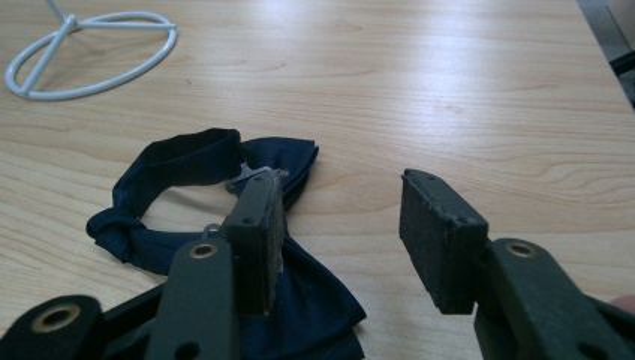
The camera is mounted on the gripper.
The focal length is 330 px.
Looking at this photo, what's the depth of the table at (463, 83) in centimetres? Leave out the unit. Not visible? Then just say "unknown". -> 21.1
